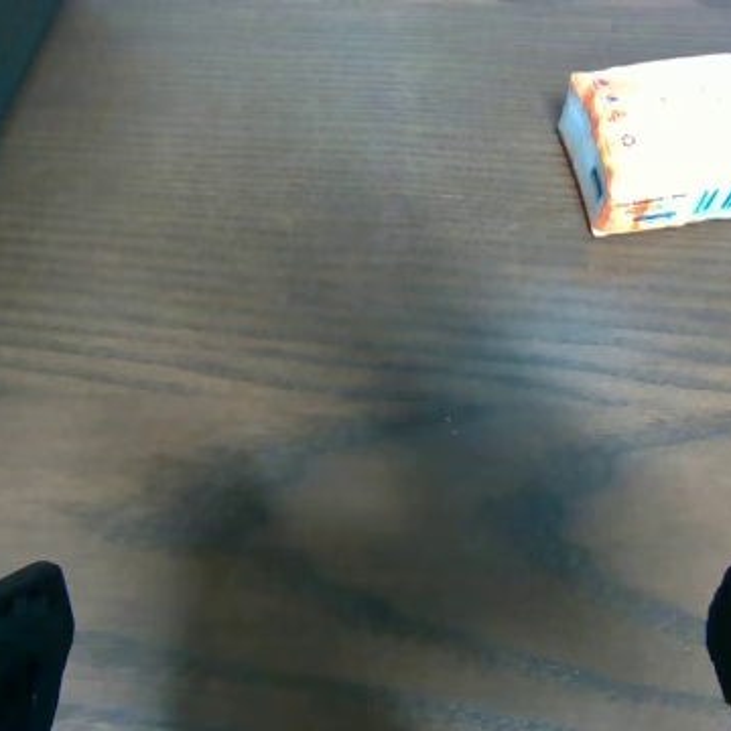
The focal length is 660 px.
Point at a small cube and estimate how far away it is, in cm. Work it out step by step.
Position in the image: (693, 145)
Edge pixels: (684, 60), (702, 219)
Apparent span = sqrt((702 - 684)**2 + (219 - 60)**2) = 160 px
True span ~ 5.5 cm
Distance = focal length * true span / apparent span = 660 * 5.5 / 160 = 22.7 cm
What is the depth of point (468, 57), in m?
0.26
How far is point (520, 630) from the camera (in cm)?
17.6
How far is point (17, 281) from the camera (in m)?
0.22
